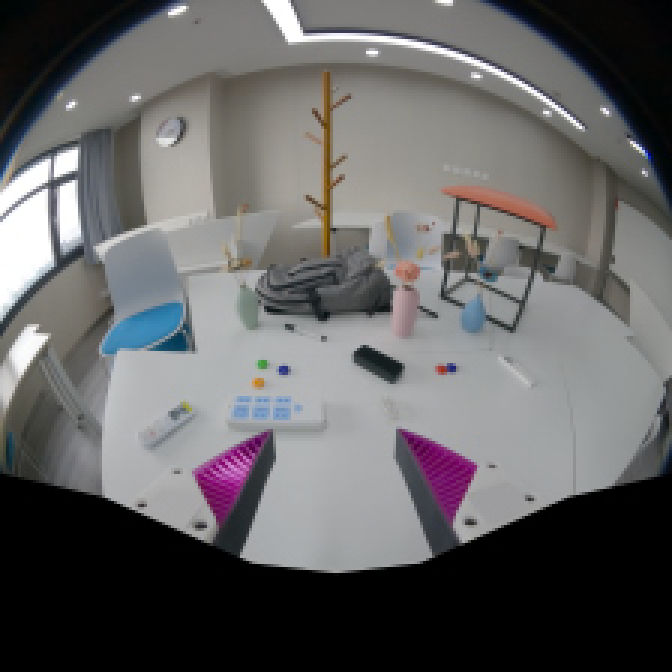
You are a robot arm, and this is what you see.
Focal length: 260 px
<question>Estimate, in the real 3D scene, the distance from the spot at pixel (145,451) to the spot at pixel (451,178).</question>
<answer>Around 328 centimetres</answer>
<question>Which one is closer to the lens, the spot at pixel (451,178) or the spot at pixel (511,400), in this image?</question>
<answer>The spot at pixel (511,400)</answer>
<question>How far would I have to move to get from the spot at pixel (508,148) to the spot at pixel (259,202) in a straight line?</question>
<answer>Around 310 centimetres</answer>
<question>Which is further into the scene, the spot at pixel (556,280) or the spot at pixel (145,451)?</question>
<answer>The spot at pixel (556,280)</answer>
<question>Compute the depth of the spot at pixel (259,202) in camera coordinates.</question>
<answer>Around 258 centimetres</answer>
